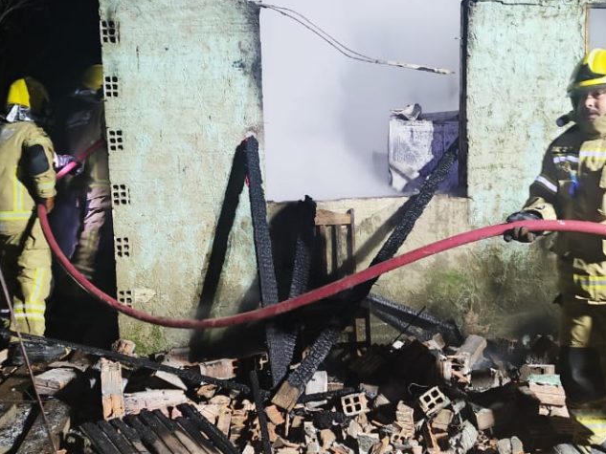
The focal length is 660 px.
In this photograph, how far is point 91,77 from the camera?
6473 mm

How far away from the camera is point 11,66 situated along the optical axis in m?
10.4

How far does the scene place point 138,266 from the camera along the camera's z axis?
5.72m

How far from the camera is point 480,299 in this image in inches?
240

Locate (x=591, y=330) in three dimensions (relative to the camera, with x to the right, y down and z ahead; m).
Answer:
(1.74, 0.62, 3.87)

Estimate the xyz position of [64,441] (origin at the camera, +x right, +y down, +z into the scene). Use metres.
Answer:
(-1.59, 1.44, 4.63)

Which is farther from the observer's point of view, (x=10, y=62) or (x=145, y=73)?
(x=10, y=62)

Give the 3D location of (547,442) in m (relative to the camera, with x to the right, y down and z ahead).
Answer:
(1.61, 1.42, 4.25)

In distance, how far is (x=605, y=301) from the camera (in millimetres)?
3679

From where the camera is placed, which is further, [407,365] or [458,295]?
[458,295]

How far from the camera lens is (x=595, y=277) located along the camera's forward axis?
3.70 metres

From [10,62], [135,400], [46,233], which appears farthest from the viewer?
[10,62]

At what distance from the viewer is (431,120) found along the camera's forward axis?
807cm

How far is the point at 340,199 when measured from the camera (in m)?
5.91

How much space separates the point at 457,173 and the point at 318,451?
3.08 m

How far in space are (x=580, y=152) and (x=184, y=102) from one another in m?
3.15

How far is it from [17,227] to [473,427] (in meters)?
4.25

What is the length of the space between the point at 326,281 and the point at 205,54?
2.17 m

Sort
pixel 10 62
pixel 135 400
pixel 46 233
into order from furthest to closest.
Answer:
pixel 10 62 > pixel 46 233 > pixel 135 400

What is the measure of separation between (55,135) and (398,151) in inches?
165

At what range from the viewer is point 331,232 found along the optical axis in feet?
19.2

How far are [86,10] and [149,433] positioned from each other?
9.62m

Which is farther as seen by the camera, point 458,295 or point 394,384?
point 458,295
